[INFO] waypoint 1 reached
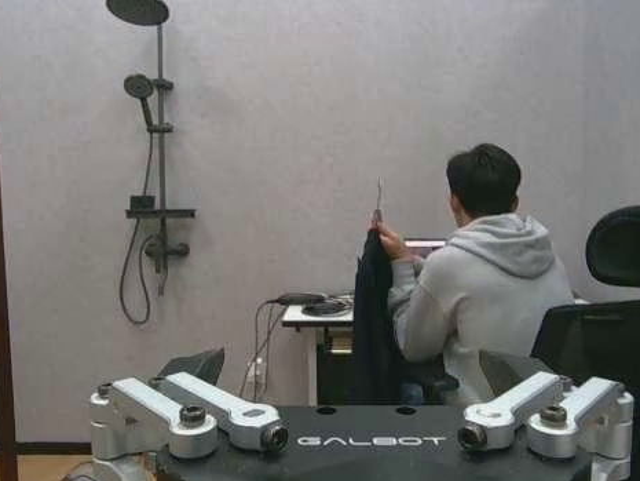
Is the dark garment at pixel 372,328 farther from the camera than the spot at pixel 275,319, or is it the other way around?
the spot at pixel 275,319
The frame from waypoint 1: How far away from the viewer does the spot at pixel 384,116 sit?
~7.1 ft
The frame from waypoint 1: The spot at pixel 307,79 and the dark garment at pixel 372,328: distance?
~4.2 ft
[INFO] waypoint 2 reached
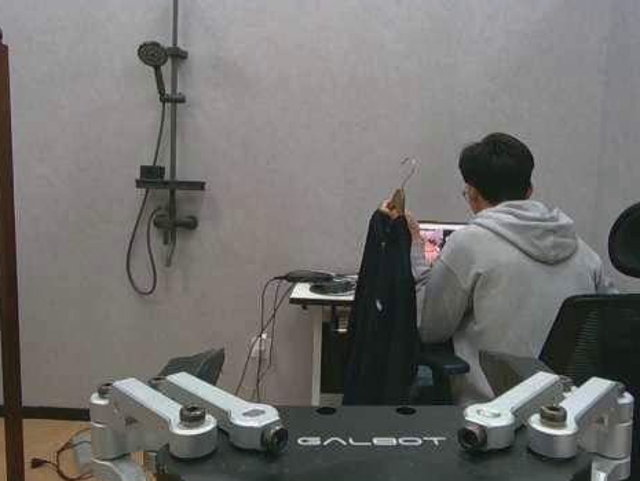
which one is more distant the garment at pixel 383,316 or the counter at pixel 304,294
the counter
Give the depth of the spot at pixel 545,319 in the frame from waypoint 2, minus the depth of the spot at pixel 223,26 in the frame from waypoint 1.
-3.2 ft
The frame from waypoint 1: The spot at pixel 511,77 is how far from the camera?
~7.1 ft
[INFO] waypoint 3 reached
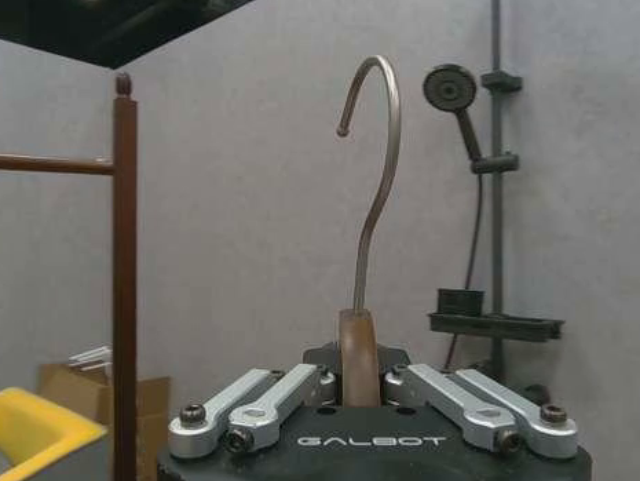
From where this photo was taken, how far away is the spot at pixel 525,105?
~3.7 ft
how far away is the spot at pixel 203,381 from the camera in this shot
~6.6 ft
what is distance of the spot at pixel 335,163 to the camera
~5.1 ft
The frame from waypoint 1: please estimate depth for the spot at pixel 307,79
~7.1 ft
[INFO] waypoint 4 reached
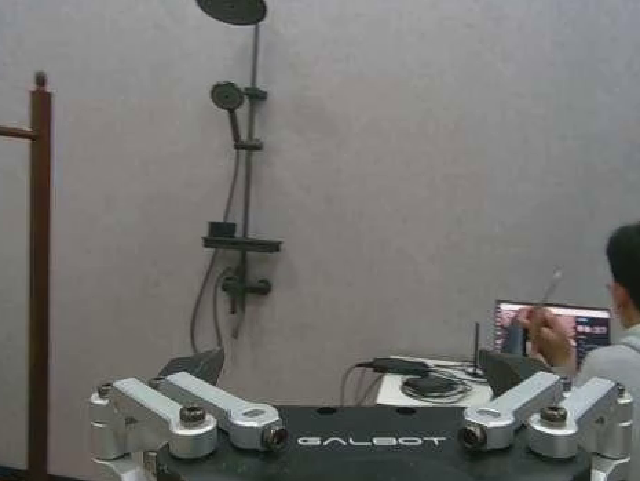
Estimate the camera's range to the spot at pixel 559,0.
~5.4 ft
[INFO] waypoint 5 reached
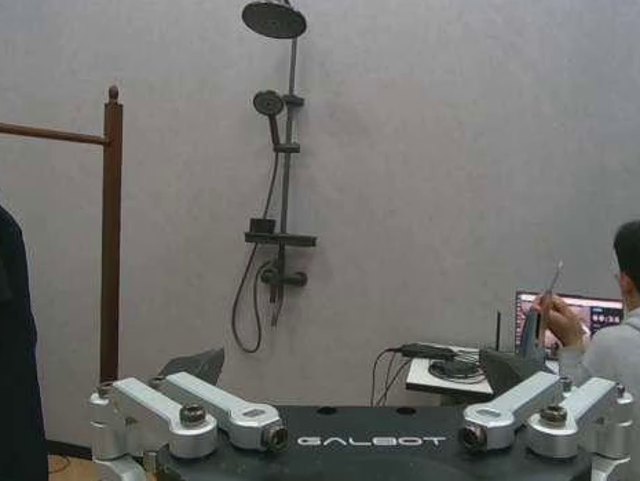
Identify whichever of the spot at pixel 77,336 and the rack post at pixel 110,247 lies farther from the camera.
the spot at pixel 77,336
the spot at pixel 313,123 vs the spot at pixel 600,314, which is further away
the spot at pixel 313,123
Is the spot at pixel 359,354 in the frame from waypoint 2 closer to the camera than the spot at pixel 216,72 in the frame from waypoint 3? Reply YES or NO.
YES
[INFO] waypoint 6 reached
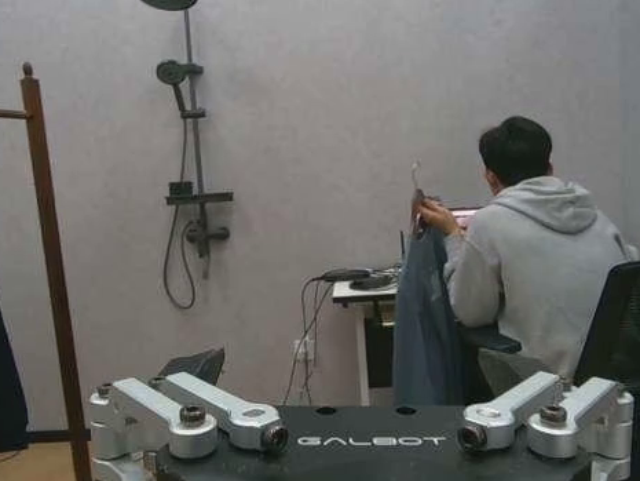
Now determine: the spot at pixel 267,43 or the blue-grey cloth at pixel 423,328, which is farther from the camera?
the spot at pixel 267,43
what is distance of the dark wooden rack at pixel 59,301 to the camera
~5.0 ft
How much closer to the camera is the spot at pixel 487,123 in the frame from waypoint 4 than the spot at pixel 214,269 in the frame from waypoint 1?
1.7 ft
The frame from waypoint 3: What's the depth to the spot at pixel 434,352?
~4.2 ft
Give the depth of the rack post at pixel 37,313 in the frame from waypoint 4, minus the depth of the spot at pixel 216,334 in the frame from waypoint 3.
-2.3 ft
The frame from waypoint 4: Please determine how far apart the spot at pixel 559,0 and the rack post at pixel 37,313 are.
~6.3 ft
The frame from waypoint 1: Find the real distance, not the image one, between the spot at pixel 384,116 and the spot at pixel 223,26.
~2.8 ft
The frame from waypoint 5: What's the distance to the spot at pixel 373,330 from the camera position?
~6.6 ft
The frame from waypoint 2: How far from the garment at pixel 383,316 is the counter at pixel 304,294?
~1.9 ft
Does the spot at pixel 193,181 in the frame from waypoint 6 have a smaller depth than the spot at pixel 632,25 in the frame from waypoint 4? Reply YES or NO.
NO
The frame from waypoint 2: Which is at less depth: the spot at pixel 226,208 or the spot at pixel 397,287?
the spot at pixel 397,287
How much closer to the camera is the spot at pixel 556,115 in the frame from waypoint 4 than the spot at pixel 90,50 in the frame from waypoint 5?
1.8 ft
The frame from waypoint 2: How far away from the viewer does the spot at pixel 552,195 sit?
~7.1 ft
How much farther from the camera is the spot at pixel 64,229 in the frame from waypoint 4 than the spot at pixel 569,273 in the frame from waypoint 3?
3.3 ft
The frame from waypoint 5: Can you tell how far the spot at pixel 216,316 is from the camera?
~7.1 ft
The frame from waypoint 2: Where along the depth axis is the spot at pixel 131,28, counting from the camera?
~6.9 ft
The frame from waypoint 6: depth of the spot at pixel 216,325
~7.6 ft
